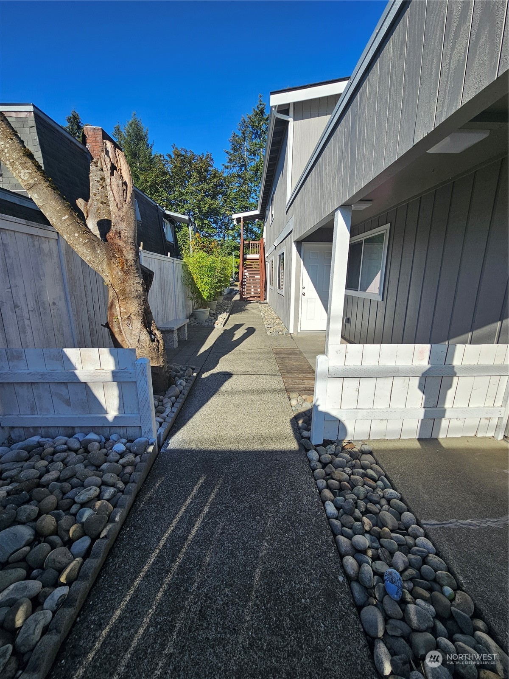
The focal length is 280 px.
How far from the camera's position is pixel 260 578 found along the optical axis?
54.2 inches

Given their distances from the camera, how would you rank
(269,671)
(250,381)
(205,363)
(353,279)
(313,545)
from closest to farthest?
1. (269,671)
2. (313,545)
3. (250,381)
4. (205,363)
5. (353,279)

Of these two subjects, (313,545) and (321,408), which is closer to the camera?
(313,545)

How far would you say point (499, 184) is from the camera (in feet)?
7.75

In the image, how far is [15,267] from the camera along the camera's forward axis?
8.89ft

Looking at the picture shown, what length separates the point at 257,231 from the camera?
1019 inches

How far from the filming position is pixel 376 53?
200 centimetres

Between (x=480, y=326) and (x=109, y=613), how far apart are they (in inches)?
132

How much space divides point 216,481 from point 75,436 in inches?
51.3

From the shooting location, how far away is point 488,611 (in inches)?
48.1

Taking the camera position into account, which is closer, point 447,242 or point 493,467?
point 493,467

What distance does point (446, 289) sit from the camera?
302cm

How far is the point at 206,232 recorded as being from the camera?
26000 millimetres

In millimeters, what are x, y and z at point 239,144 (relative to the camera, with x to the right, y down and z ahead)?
(-1585, -19905, 28531)

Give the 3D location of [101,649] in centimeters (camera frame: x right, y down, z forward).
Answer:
(-61, 124, 111)

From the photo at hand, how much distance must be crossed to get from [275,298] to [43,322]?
755cm

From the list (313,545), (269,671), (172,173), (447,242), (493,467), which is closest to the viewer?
(269,671)

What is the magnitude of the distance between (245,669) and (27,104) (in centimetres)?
668

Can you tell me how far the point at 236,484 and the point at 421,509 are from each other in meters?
1.20

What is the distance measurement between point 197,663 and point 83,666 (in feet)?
1.42

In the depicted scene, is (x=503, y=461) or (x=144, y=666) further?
(x=503, y=461)

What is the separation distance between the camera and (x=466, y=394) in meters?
2.34

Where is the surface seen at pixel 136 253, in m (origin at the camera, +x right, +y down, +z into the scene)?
(-1.19, -0.86, 2.81)
